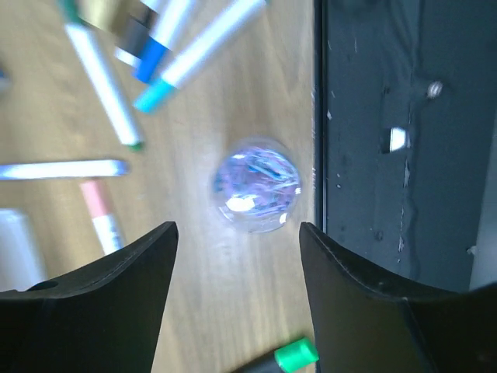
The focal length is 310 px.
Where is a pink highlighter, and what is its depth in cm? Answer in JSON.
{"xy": [104, 221], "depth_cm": 25.4}
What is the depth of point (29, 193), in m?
0.26
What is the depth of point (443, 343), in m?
0.05
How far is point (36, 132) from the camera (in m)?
0.24
